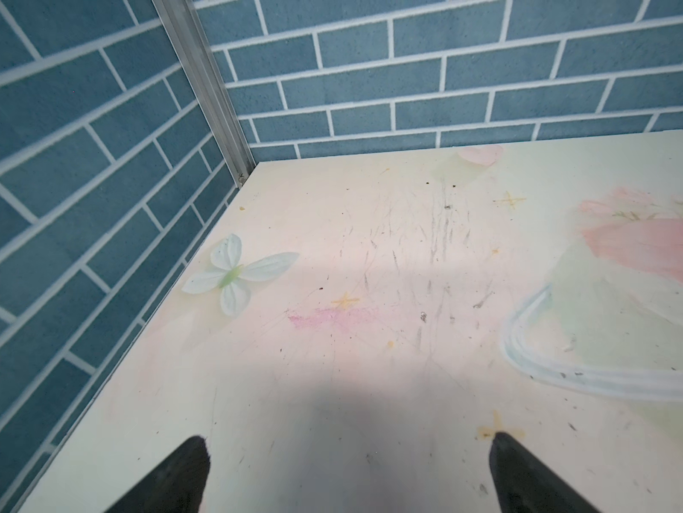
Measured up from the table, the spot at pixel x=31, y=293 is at 5.7 centimetres.
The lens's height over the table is 19.2 centimetres.
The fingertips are 9.0 centimetres off the table.
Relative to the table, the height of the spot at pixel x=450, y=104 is 3.8 centimetres.
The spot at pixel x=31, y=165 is 12.4 centimetres above the table.
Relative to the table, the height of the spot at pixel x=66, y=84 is 15.7 centimetres.
